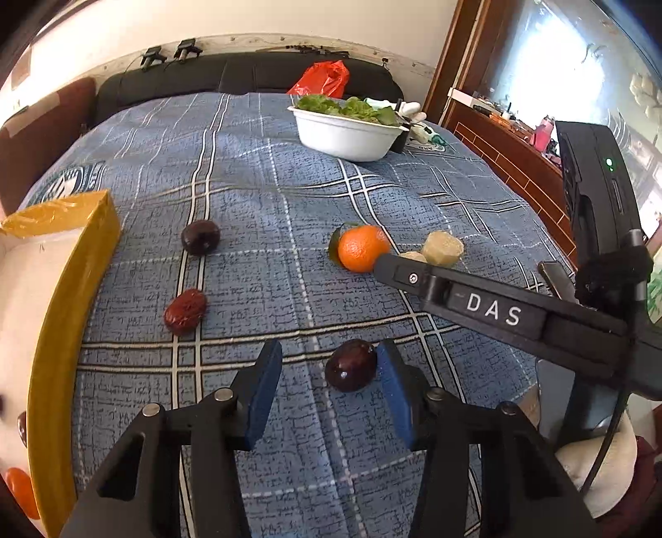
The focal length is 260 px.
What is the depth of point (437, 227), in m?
0.232
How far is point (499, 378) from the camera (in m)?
0.147
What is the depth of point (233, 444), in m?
0.060
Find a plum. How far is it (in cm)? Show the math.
Pixel: (350, 371)
Opposite edges: (331, 387), (373, 346)
Apparent size = √((373 − 331)² + (387 − 346)²) = 59 px
Physical size ≈ 2.9 cm
Depth = focal length × physical size / apparent size = 260 × 2.9 / 59 = 12.8 cm
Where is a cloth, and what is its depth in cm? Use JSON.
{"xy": [257, 198], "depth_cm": 20.2}
